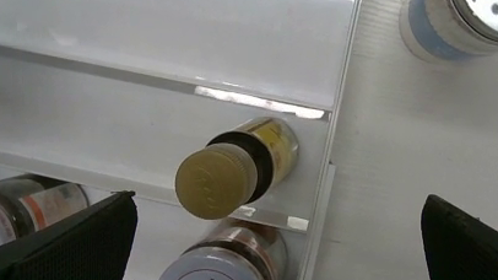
1. Does the tray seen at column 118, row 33 lie closer than 10 centimetres to the tips of the claw?
(A) Yes
(B) No
B
